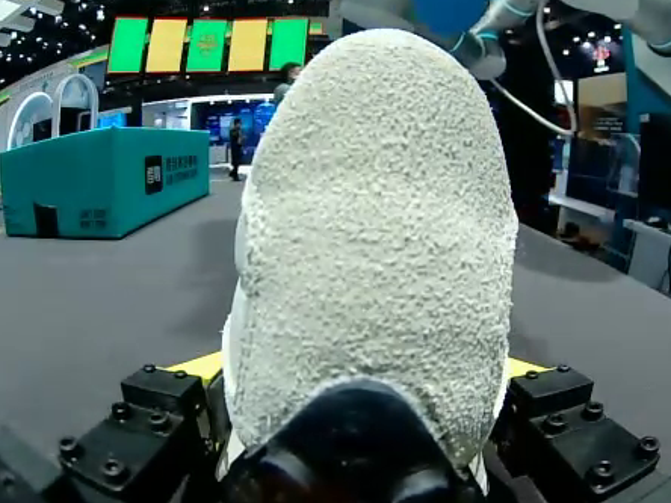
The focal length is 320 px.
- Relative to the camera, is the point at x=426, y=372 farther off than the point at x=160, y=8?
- No
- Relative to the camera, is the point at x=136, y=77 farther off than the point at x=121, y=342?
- Yes
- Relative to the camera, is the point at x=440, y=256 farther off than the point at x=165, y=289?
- No
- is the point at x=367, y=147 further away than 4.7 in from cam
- No
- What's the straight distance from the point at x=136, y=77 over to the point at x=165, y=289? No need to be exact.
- 252 in
